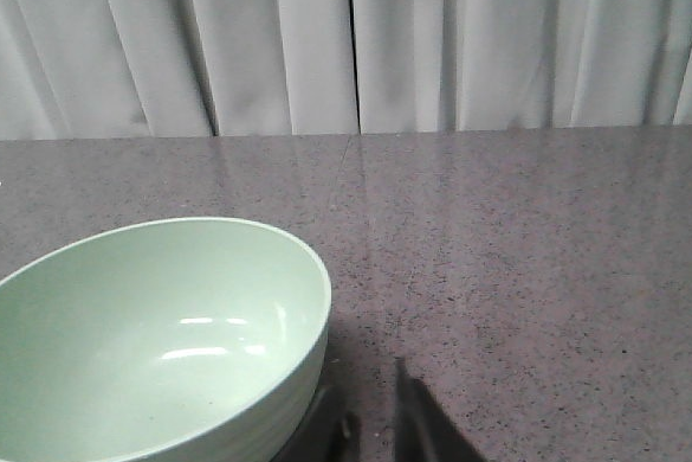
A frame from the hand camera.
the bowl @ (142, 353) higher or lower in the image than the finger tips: higher
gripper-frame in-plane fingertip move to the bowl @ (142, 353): 15 cm to the left, 12 cm down
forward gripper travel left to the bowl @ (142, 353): 25 cm
